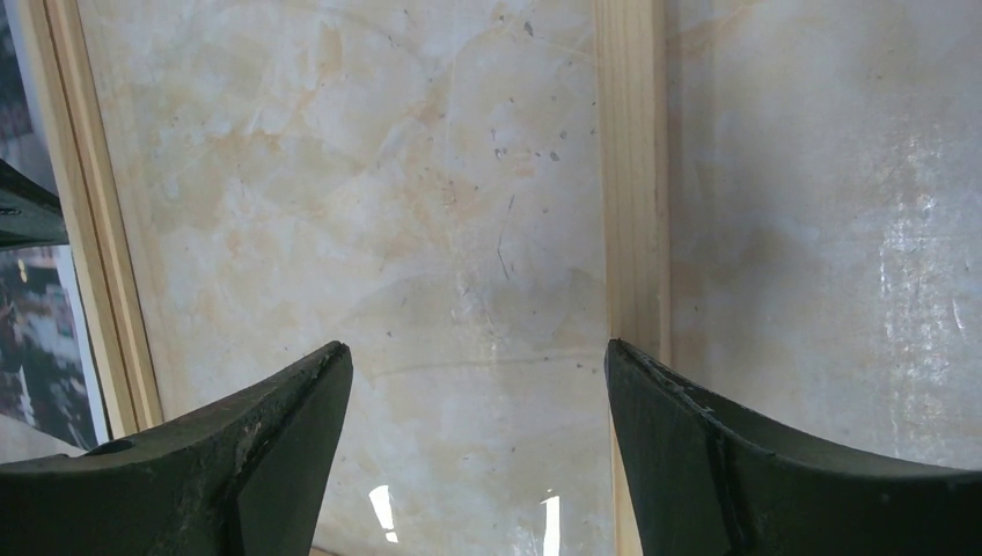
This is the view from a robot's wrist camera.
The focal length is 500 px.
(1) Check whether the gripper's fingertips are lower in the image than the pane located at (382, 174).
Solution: Yes.
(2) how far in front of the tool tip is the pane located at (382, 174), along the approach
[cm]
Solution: 8.5 centimetres forward.
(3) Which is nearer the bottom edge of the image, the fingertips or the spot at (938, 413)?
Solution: The spot at (938, 413) is closer to the bottom edge than the fingertips.
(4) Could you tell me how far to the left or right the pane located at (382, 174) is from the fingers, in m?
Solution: Close to 0.040 metres to the left.
